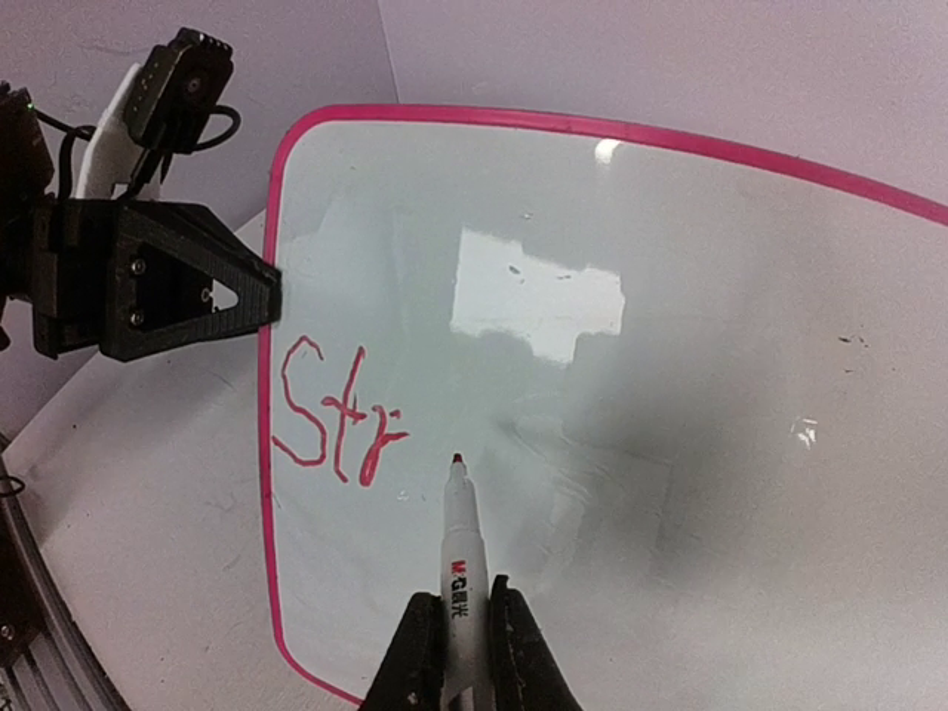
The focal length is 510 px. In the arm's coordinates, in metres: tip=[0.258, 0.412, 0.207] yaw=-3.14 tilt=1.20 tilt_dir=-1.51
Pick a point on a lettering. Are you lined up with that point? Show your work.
Lettering: at (334, 422)
Spot straight below the gripper: (517, 687)
Gap right in the image ≈ -0.060 m
Gap up in the image ≈ 0.084 m
Image right, in the arm's axes = (cos(yaw), sin(yaw)) = (cos(-3.14), sin(-3.14)) = (-1.000, -0.002)
Image up, in the arm's axes = (-sin(yaw), cos(yaw)) = (0.002, -1.000)
Move = gap right × image right + gap up × image up = -0.060 × (-1.000, -0.002) + 0.084 × (0.002, -1.000) = (0.060, -0.084) m
Target = tip + move = (0.258, 0.412) + (0.060, -0.084) = (0.318, 0.328) m
Length of the move = √(0.060² + (-0.084)²) = 0.103 m
Lined up (within 0.02 m)? 0.103 ≥ 0.02, so no
